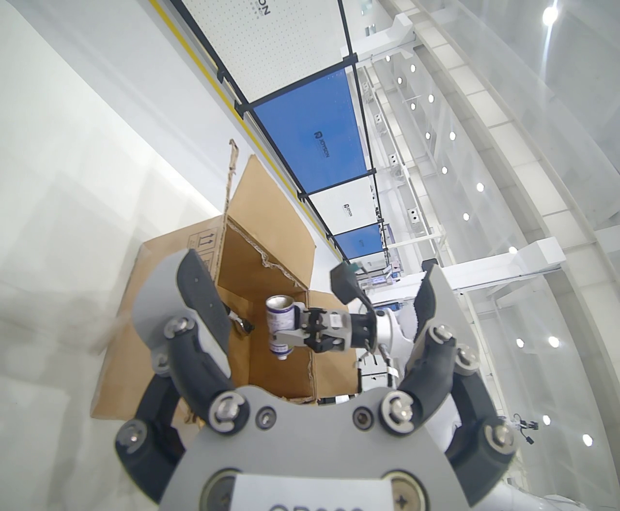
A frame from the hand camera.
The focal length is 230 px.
Who's closer to the camera, point (539, 393) or point (250, 330)? Answer: Point (250, 330).
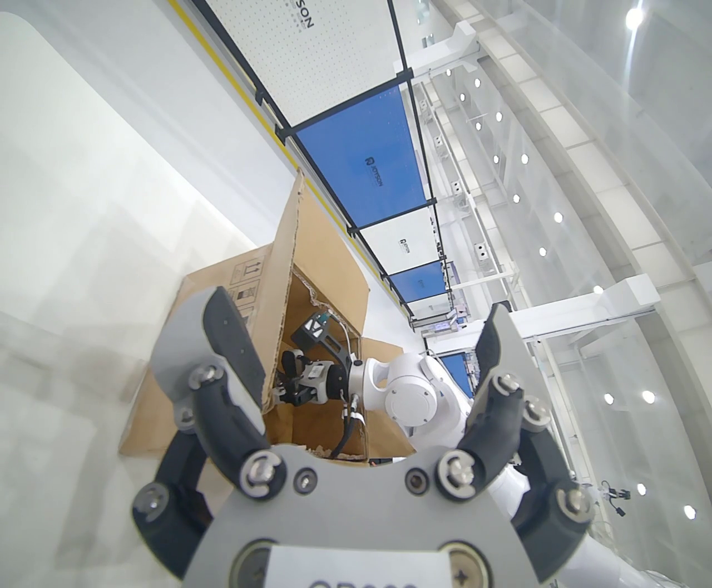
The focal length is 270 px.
Who's closer to the camera, point (374, 253) or point (263, 78)? Answer: Point (263, 78).
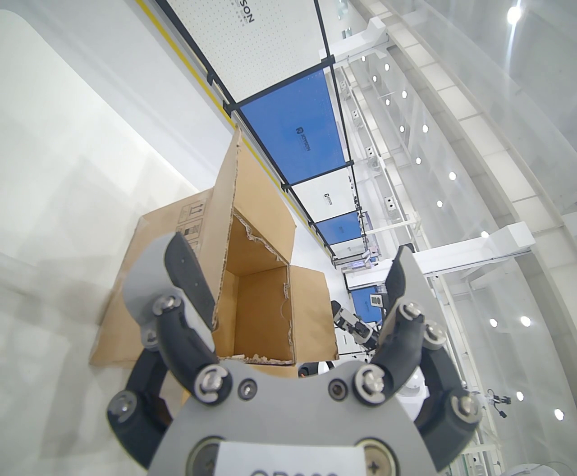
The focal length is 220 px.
Who's closer to the camera, point (511, 311) or point (312, 48)? Answer: Point (312, 48).
